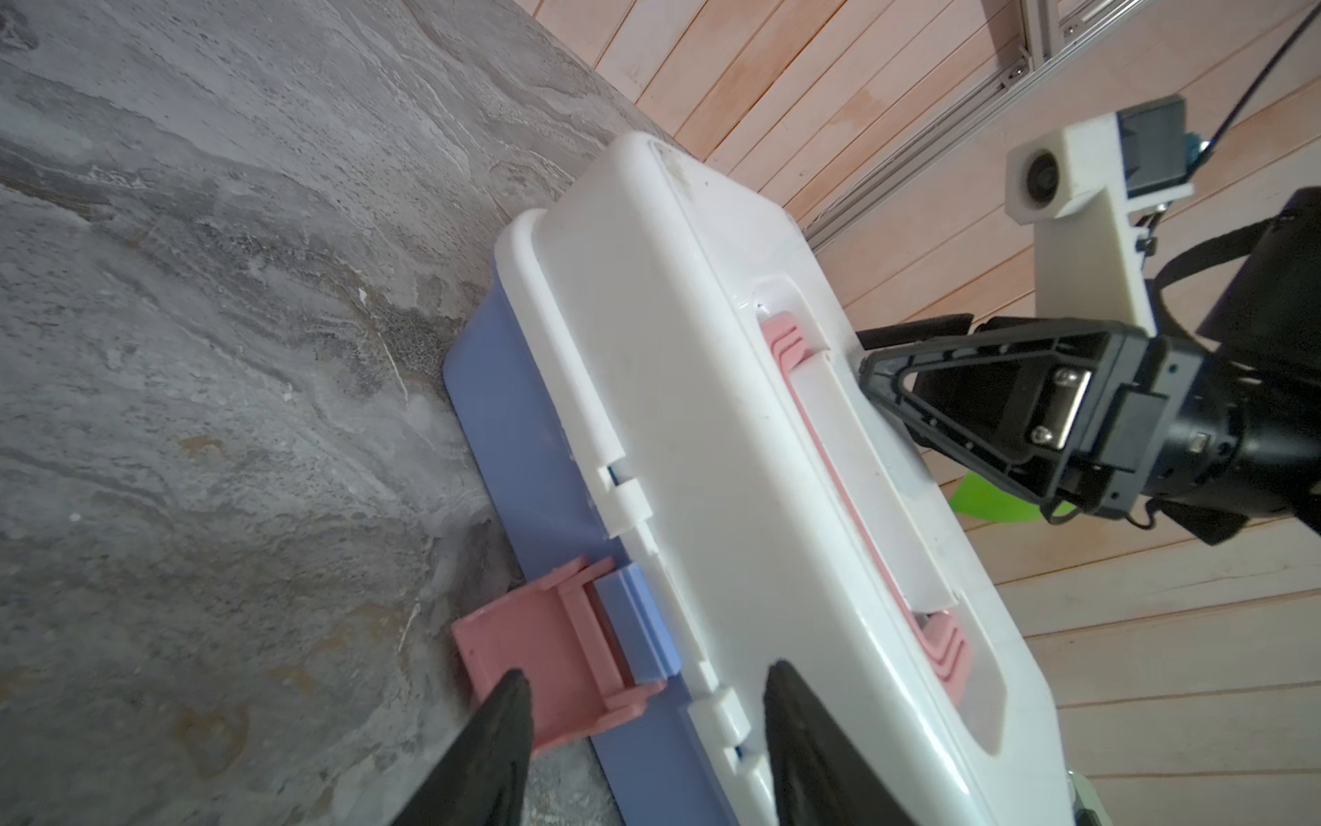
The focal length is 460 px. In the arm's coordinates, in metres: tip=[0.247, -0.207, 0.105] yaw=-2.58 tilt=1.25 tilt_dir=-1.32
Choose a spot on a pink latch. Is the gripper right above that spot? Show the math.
Pink latch: at (514, 637)
Where the gripper would land: (443, 741)
Error right in the image ≈ 0.001 m
Error up in the image ≈ 0.023 m
Image right, in the arm's axes = (cos(yaw), sin(yaw)) = (cos(-2.58), sin(-2.58)) = (-0.846, -0.533)
Image up, in the arm's axes = (-sin(yaw), cos(yaw)) = (0.533, -0.846)
Move = error right × image right + error up × image up = 0.001 × (-0.846, -0.533) + 0.023 × (0.533, -0.846) = (0.011, -0.020) m
New position = tip + move = (0.247, -0.207) + (0.011, -0.020) = (0.258, -0.227) m
Length of the move = √(0.011² + (-0.020)²) = 0.023 m
Lined up (within 0.02 m)? 0.023 ≥ 0.02, so no
